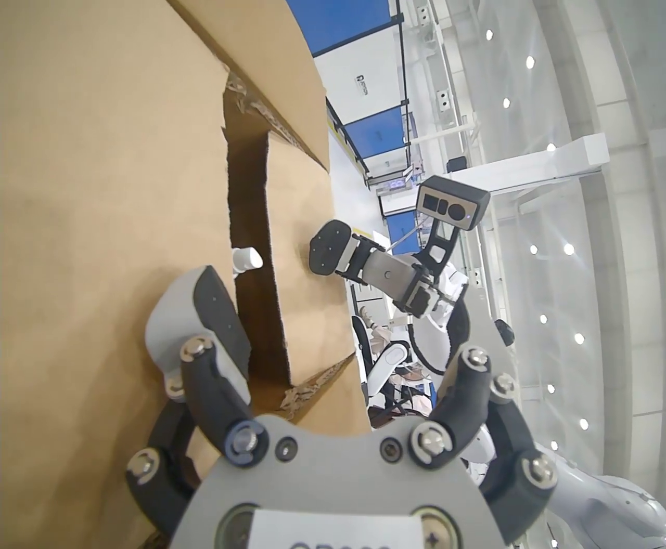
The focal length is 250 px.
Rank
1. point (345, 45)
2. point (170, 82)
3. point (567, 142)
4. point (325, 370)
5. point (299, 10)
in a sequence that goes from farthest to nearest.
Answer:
point (567, 142)
point (345, 45)
point (299, 10)
point (325, 370)
point (170, 82)

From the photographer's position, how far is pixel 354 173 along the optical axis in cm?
460.7

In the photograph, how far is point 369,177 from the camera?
19.719 ft

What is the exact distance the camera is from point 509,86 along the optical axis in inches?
181.14

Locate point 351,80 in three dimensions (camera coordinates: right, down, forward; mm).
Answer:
(137, -2363, 2933)

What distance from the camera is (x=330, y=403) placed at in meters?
0.21

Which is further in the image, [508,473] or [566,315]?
[566,315]

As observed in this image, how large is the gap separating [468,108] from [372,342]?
5.50 metres

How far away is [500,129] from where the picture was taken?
5.05 metres

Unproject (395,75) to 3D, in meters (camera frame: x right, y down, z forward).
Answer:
(0.675, -2.449, 2.953)

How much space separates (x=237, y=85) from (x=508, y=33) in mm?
6799

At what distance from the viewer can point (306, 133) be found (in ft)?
0.86

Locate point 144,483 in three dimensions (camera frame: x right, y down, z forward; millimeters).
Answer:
(-50, 53, 58)

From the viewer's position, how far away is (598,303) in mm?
4137

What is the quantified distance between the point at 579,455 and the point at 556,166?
578.7cm

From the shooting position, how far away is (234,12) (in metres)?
0.15

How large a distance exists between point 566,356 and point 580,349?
0.42 m

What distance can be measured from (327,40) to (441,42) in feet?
12.16

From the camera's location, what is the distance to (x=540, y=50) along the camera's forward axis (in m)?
3.77

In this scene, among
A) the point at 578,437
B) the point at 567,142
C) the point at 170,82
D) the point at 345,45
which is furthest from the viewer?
the point at 578,437

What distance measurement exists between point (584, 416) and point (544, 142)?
5373mm

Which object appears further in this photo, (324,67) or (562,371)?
(562,371)

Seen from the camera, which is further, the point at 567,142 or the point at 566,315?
the point at 566,315
